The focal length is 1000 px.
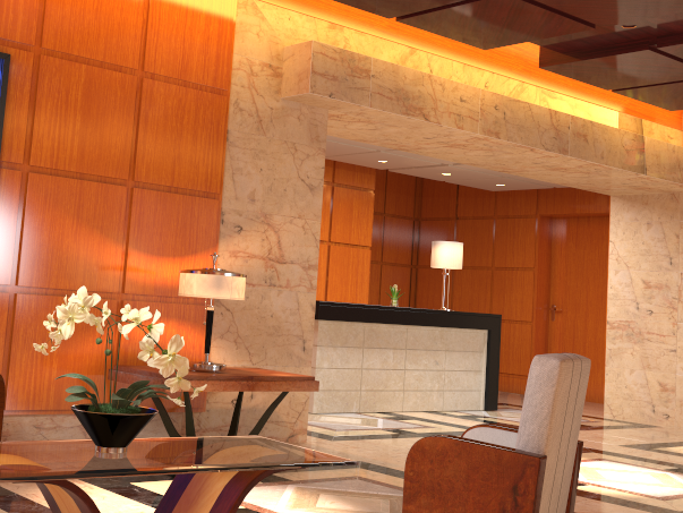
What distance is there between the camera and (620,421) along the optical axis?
1209cm

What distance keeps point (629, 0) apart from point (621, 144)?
405 cm

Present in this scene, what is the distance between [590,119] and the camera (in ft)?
35.8

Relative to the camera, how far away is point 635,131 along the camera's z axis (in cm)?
1151

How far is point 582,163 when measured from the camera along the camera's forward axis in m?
10.4

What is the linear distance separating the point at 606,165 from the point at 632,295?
2603 mm

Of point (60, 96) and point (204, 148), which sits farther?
point (204, 148)

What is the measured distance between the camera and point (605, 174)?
36.4 feet

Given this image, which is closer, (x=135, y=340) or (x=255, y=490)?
(x=255, y=490)

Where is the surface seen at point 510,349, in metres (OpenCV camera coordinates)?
(2.54, 1.39, 15.47)

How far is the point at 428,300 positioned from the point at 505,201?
7.21 feet

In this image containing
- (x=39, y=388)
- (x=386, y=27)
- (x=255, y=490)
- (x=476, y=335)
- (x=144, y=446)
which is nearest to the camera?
(x=144, y=446)

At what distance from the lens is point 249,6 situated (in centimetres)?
780

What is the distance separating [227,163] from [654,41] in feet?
11.4

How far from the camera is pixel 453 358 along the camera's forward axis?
466 inches

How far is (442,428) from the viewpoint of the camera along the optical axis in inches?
392

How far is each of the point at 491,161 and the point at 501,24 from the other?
3.25 metres

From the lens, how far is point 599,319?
1479cm

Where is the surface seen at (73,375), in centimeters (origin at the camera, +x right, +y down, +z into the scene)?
(-101, 45, 377)

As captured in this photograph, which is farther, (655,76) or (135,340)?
(655,76)

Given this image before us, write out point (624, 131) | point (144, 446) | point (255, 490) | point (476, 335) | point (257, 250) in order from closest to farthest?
point (144, 446) → point (255, 490) → point (257, 250) → point (624, 131) → point (476, 335)

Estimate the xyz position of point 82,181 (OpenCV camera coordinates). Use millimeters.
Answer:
(-1779, -511, 6783)

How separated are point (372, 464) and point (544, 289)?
338 inches
